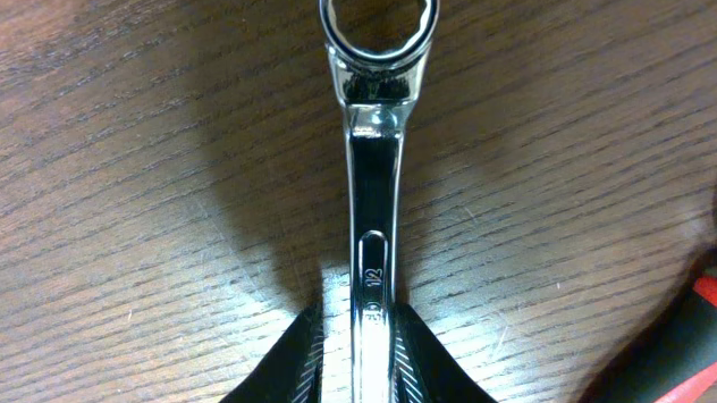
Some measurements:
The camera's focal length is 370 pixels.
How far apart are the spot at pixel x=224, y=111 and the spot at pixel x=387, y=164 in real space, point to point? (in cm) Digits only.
3.5
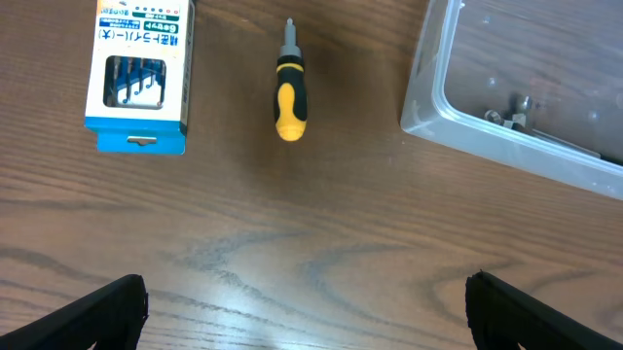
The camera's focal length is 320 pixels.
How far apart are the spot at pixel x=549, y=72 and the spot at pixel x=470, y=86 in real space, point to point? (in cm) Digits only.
9.4
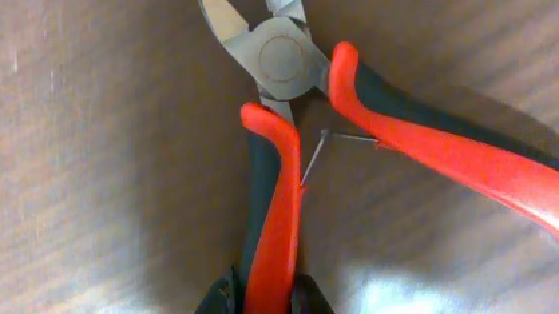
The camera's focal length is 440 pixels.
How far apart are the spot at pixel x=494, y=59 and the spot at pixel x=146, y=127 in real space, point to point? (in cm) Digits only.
7.2
